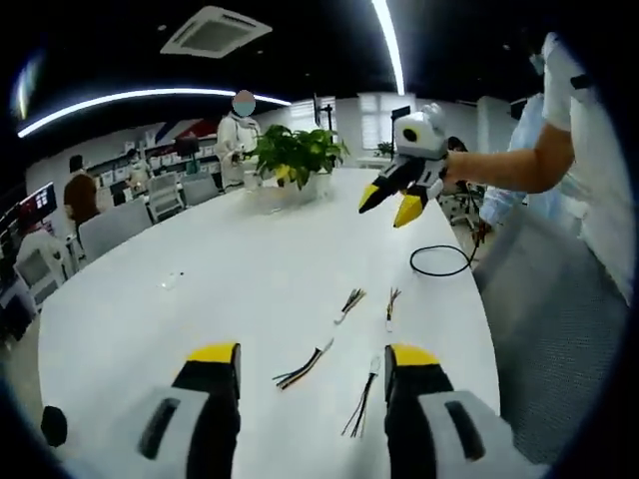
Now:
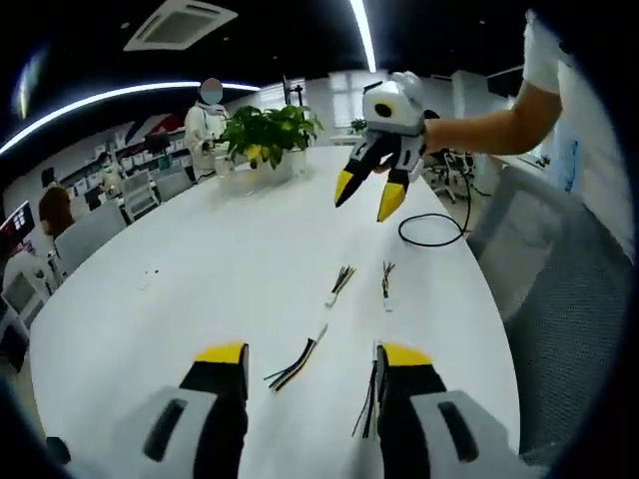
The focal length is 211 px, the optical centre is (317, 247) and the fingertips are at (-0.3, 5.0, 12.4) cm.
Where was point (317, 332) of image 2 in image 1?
[324, 344]
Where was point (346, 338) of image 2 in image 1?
[349, 352]
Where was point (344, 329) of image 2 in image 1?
[349, 344]
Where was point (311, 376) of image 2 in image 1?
[314, 381]
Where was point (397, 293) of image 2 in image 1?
[400, 317]
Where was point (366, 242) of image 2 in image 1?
[380, 268]
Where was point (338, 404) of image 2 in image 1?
[336, 408]
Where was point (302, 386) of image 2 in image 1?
[306, 389]
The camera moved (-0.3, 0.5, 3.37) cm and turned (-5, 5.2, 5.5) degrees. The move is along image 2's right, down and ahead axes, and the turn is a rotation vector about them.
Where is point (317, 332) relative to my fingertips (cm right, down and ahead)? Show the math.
Same point in image 1: (324, 344)
Lens distortion: too large to triangulate
Depth ~ 21.5 cm
Right of the camera ~ 0.0 cm
Down from the camera ~ 9.2 cm
Offset = (right, down, depth) - fingertips = (0.0, 9.2, 21.5) - (-0.3, 5.0, 12.4) = (0.3, 4.2, 9.1) cm
Would closing now pinch that exact spot? no
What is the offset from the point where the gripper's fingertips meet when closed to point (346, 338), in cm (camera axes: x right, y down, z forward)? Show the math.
Same point in image 1: (349, 352)
Lens distortion: too large to triangulate
Depth ~ 20.4 cm
Right of the camera ~ 3.1 cm
Down from the camera ~ 9.5 cm
Offset = (right, down, depth) - fingertips = (3.1, 9.5, 20.4) - (-0.3, 5.0, 12.4) = (3.4, 4.5, 8.0) cm
Would closing now pinch that exact spot? no
